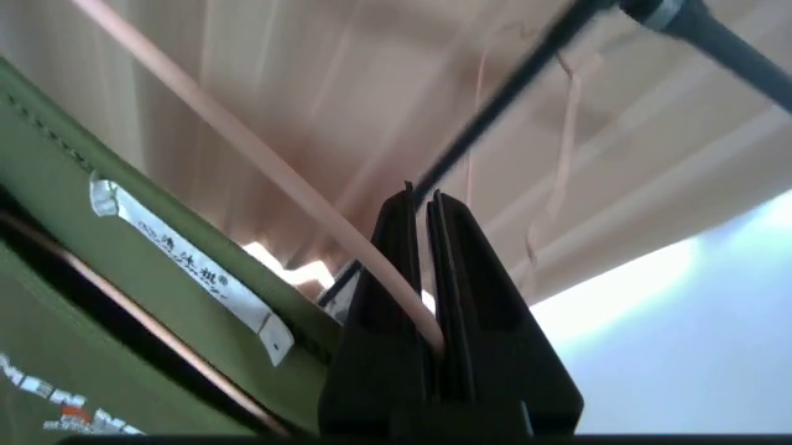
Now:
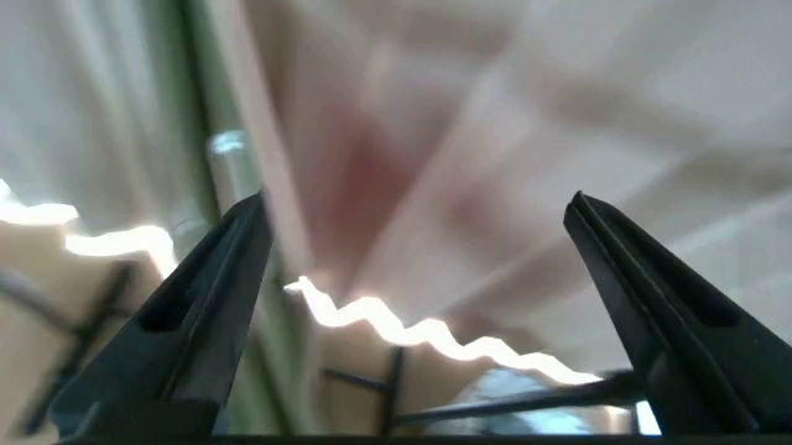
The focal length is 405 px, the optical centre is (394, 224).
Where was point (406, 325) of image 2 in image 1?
[292, 265]
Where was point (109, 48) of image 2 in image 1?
out of view
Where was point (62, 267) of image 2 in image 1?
out of view
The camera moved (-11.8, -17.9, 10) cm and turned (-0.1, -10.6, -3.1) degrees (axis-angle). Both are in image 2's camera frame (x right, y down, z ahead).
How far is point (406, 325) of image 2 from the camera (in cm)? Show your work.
In image 1: (292, 265)
Lens distortion: small
Corrected for the turn = (292, 265) rotated by (0.1, 10.6, 3.1) degrees = (367, 260)
Disparity in y = 260 − 325 = -65 px
Pixels from centre = 260 − 224 = 36 px
Depth = (focal length × move down − pixels from centre × move ahead) ÷ disparity = (405 × (-17.9) − 36 × 10) ÷ (-65) = (-7249.5 − 360) ÷ (-65) = -7609.5 ÷ (-65) = 117.1 cm
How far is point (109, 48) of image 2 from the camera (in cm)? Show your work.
In image 1: out of view, so can't triangulate
Depth ≈ 44.2 cm
